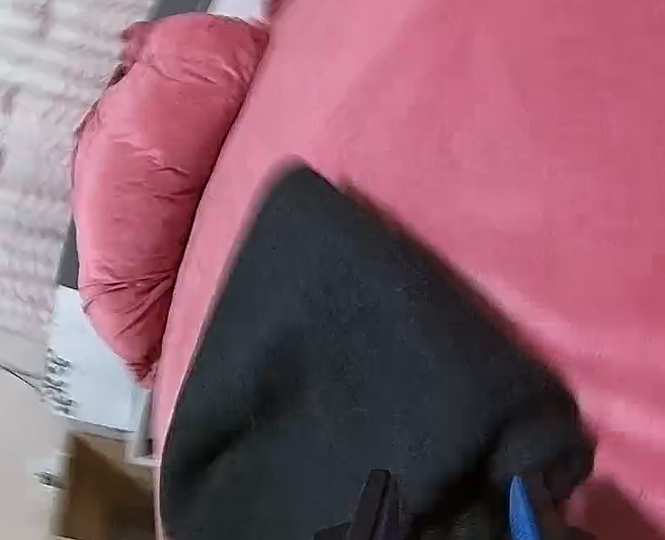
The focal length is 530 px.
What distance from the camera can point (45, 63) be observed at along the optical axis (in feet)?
5.430

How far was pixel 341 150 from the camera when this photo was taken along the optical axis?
1.265 feet

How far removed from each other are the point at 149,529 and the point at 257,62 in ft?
6.990

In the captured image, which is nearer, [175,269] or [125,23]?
[175,269]

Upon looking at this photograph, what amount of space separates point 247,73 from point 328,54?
58.9cm

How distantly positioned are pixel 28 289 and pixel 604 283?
2.152 metres

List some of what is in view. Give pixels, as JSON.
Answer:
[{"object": "black garment", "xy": [335, 330]}]

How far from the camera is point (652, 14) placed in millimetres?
151

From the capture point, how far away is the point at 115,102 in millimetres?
1307

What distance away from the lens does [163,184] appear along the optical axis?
1.106m

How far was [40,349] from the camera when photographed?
75.62 inches

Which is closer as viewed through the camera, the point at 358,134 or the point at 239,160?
the point at 358,134

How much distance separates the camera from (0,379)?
190.5 centimetres

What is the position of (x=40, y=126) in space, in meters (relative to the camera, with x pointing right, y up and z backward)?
(-1.122, 0.564, -1.715)

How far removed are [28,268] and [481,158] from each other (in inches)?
80.95

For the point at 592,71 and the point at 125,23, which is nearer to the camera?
the point at 592,71

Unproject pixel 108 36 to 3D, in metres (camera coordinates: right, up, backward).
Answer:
(-0.870, 0.876, -1.702)

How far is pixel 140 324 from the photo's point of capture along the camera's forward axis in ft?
3.773
